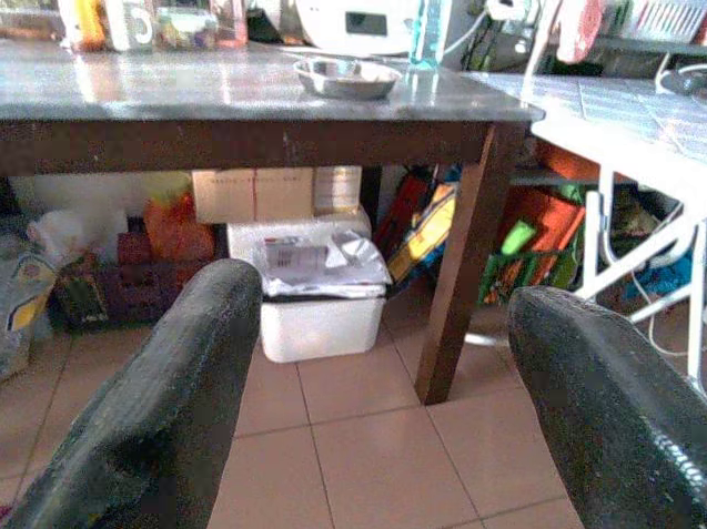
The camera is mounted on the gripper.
### Depth reading at pixel (x=251, y=277)? (in centimeters)
The depth is 9.7 centimetres.

### between pixel (x=339, y=423) and pixel (x=317, y=499) which is further from camera
I'd go with pixel (x=339, y=423).

### What's the as-the-crow-flies distance from pixel (x=101, y=302) to pixel (x=604, y=177)? (in centimeters)
The distance is about 122.5 centimetres.

### between pixel (x=101, y=302) and pixel (x=637, y=158) which is further from camera
Pixel (x=101, y=302) is further.

### From the camera's point of view, is pixel (x=319, y=245) or pixel (x=604, y=177) farther away?
Pixel (x=319, y=245) lies farther out.

### need distance pixel (x=317, y=499) to pixel (x=637, y=158)
(in centimeters)
Roughly 81.1 centimetres.

### Pixel (x=339, y=423) is how far from pixel (x=251, y=277)? (in centimeters)
It's about 100.6 centimetres.

